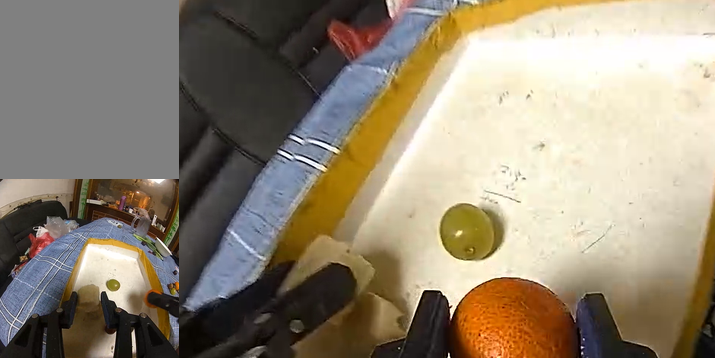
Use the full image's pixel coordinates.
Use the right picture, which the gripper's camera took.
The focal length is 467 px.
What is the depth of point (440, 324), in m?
0.11
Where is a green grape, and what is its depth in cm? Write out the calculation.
Pixel: (468, 230)
Opposite edges: (437, 232), (497, 232)
Apparent size = 497 - 437 = 60 px
True size ≈ 2.7 cm
Depth = focal length · true size / apparent size = 467 · 2.7 / 60 = 21.0 cm
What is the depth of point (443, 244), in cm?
20.3
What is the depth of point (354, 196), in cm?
24.6
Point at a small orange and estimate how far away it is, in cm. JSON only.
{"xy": [513, 341], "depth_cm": 10.7}
